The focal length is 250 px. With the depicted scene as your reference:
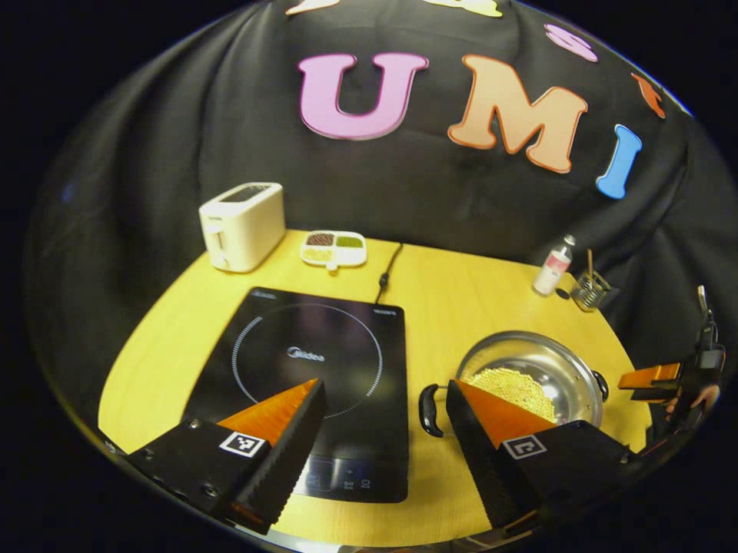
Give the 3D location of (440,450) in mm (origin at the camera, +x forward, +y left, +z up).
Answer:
(213, -78, -233)

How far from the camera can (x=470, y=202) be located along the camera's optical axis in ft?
1.777

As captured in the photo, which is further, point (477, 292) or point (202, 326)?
point (477, 292)

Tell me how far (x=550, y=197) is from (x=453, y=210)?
0.935 ft

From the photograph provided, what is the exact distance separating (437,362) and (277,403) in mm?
285

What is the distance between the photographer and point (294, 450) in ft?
0.246

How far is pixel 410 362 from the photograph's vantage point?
0.337 m

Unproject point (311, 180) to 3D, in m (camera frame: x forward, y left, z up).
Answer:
(0.549, 0.143, 0.264)

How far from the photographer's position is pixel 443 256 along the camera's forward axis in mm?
610

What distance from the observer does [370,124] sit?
459 millimetres

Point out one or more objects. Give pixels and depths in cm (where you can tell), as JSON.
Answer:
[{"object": "round stainless-steel pot", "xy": [548, 369], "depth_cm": 27.9}, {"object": "flat black glass induction cooktop", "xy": [314, 362]}]

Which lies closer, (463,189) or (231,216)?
(231,216)

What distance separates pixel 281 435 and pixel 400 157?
1.902 feet

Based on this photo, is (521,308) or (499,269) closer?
(521,308)

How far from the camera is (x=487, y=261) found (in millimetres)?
614

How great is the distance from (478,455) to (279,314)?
323mm

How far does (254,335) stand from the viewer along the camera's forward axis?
0.995 feet

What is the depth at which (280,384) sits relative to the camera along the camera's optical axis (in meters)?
0.245
